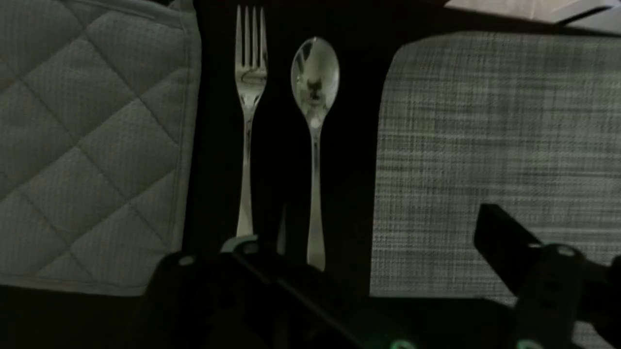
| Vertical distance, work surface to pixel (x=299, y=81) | 0.016 m |
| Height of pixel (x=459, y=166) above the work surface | 0.000 m |
